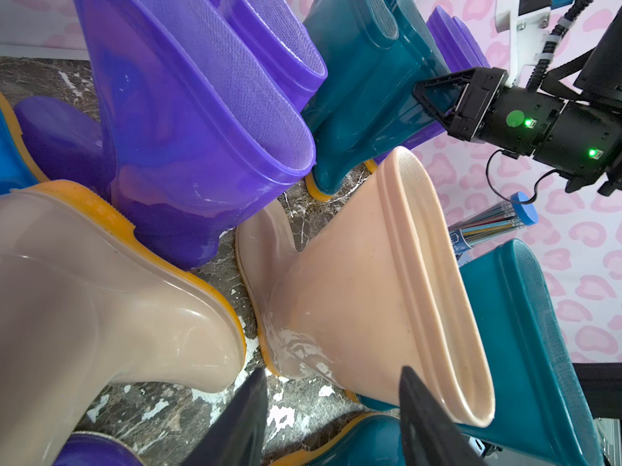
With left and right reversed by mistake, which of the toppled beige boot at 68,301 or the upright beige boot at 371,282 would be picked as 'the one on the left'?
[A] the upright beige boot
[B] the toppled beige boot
[A] the upright beige boot
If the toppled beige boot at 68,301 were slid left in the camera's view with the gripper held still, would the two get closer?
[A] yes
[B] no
[B] no
